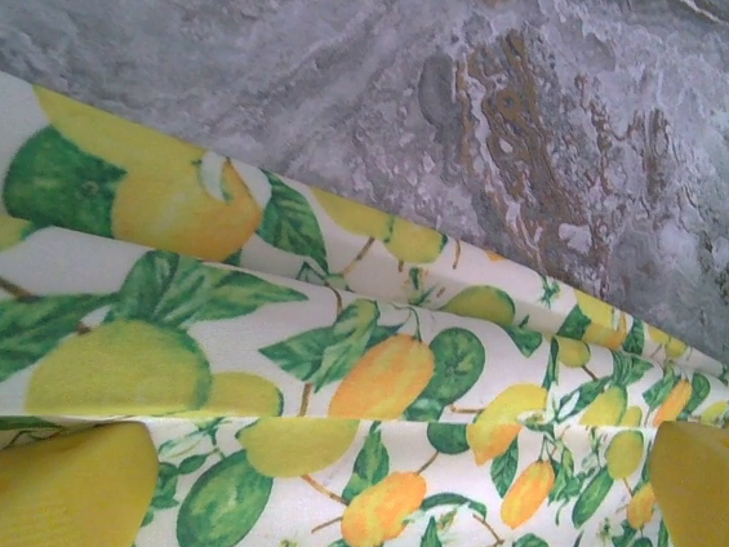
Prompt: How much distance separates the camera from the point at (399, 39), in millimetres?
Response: Maybe 103 millimetres.

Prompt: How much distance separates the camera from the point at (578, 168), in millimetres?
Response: Maybe 140 millimetres.

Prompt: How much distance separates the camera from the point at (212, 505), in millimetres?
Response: Maybe 104 millimetres.

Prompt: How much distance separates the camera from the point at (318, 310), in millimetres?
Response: Maybe 90 millimetres.

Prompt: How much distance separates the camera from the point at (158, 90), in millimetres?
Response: Maybe 85 millimetres.

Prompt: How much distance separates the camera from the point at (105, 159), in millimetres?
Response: Maybe 78 millimetres.

